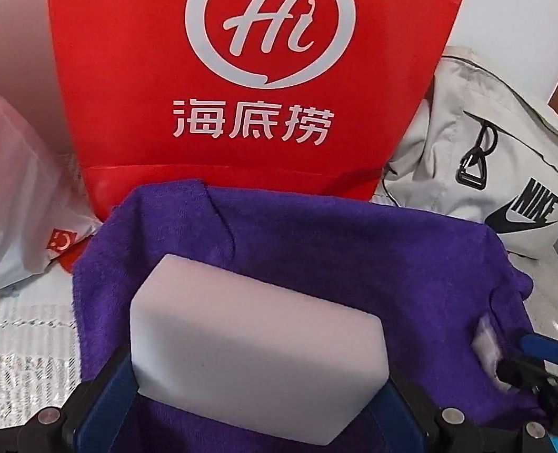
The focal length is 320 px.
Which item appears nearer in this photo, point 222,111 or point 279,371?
point 279,371

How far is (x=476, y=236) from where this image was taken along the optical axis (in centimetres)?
27.7

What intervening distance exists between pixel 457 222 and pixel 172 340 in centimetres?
27.6

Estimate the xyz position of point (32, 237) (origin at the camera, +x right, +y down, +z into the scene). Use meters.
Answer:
(-0.159, 0.003, 0.166)

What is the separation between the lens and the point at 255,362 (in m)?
0.087

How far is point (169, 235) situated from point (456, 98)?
0.267m

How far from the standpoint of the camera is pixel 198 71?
15.3cm

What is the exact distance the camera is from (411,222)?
26.0cm

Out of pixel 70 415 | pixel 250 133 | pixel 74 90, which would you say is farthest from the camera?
pixel 250 133

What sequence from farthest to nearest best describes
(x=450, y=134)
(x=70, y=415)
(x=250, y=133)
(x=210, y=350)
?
(x=450, y=134) > (x=250, y=133) > (x=210, y=350) > (x=70, y=415)

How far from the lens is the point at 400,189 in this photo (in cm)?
30.8

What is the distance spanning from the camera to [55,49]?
0.389ft

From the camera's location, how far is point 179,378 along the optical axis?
9.3cm

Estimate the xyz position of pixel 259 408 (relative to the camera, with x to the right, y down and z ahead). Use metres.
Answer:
(-0.006, 0.059, 0.094)

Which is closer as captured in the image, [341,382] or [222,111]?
[341,382]

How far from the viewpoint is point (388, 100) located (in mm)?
189

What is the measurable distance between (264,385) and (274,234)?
0.153m

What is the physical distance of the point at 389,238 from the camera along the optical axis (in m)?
0.262

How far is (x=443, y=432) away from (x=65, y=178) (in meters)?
0.259

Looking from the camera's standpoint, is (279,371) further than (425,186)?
No

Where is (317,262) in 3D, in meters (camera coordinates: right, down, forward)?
(0.029, 0.026, 0.239)

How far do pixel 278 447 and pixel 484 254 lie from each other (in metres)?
0.259

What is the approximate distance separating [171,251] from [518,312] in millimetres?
302
